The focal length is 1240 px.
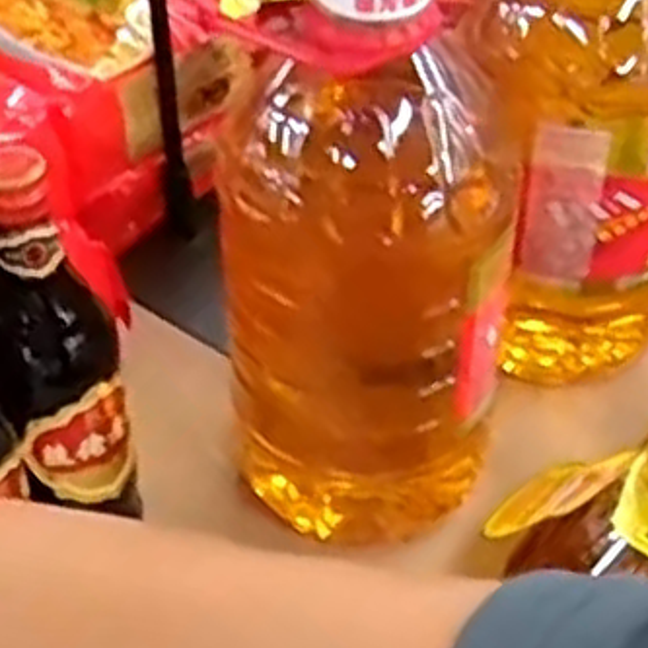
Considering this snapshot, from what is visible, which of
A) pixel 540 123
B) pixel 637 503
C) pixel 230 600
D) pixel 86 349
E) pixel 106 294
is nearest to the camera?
pixel 230 600

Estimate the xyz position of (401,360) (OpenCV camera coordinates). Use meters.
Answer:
(0.040, 0.019, 0.628)

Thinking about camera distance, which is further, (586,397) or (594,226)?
(586,397)

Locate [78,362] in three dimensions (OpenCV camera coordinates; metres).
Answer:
(-0.120, 0.020, 0.615)

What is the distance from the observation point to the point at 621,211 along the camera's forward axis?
70.6 centimetres

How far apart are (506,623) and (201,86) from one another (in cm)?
67.5

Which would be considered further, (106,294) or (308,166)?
(106,294)

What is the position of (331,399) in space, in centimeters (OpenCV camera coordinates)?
(0.4, 3.9, 63.7)

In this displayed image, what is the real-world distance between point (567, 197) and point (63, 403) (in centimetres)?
30.1

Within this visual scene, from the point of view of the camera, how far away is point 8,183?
1.795 feet

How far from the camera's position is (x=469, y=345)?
0.63 meters

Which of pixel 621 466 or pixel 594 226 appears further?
pixel 594 226

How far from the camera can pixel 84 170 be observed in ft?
2.52

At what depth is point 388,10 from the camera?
1.754ft

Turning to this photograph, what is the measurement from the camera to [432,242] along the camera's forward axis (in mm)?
577

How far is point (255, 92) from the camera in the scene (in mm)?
615

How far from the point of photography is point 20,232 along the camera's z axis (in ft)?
1.86

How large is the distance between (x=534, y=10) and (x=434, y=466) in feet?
0.90

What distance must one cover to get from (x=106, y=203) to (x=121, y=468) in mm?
263

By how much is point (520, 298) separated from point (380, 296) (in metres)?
0.20

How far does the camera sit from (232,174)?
63.5 centimetres

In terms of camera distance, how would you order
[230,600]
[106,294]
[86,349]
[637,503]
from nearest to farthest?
[230,600] → [637,503] → [86,349] → [106,294]

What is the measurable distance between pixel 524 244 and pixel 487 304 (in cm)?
12.0
